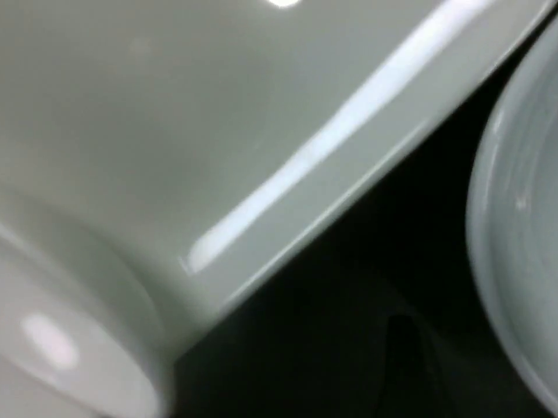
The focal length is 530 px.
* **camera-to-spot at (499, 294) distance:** 6.2 inches.
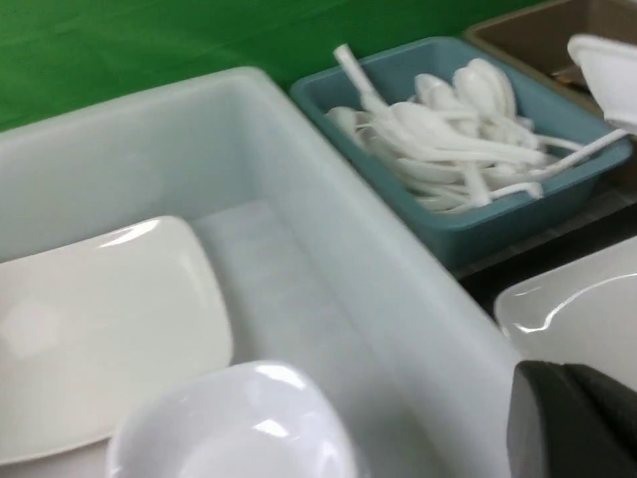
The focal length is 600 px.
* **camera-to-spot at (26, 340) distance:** 22.2 inches.
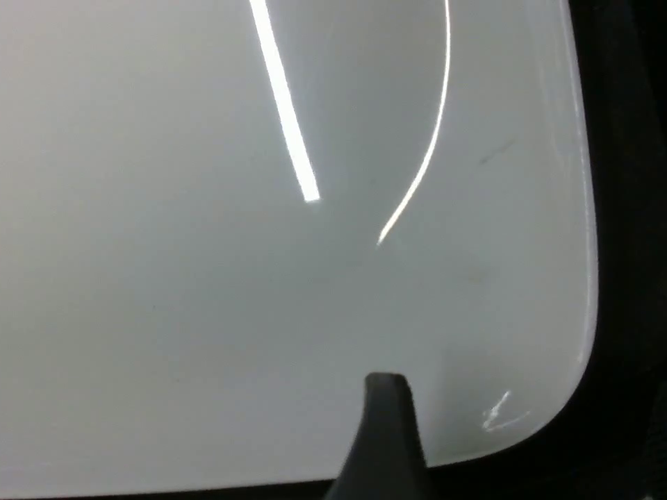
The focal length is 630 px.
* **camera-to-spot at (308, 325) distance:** 6.8 inches.
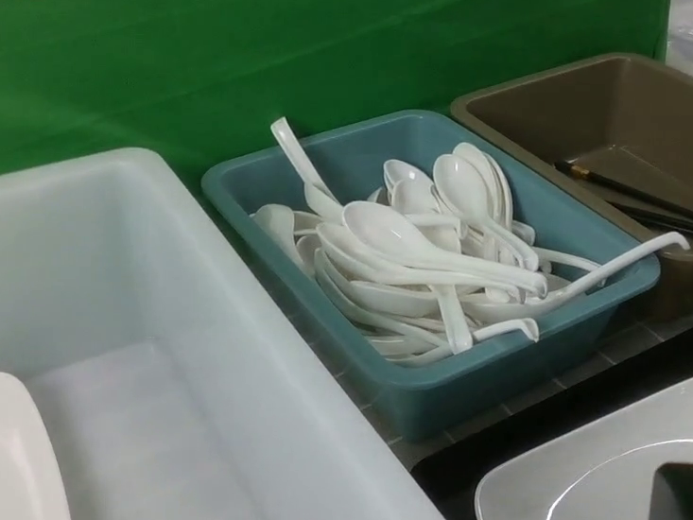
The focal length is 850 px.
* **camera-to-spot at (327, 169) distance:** 29.1 inches.
